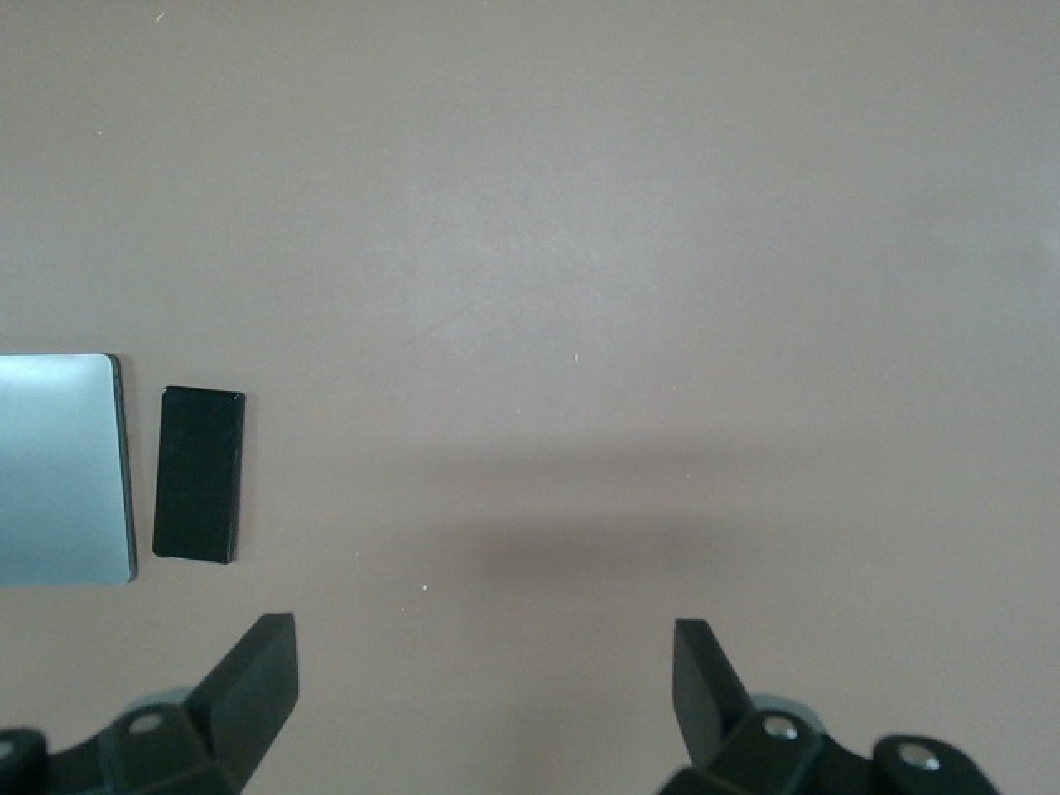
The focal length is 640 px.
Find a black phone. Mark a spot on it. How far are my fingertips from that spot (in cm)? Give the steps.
Where the fingertips would meet: at (492, 633), depth ≈ 16.4 cm
Black phone: at (201, 439), depth ≈ 56.7 cm
Ahead = object depth − fingertip depth = 56.7 − 16.4 = 40.3 cm
Right of the fingertips ≈ -28.6 cm
Down from the fingertips ≈ -2.4 cm
Straight-line distance = √(ahead² + right² + down²) = √(40.3² + (-28.6)² + (-2.4)²) = 49.5 cm
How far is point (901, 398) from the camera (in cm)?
56.1
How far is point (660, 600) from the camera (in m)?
0.583
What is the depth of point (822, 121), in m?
0.540
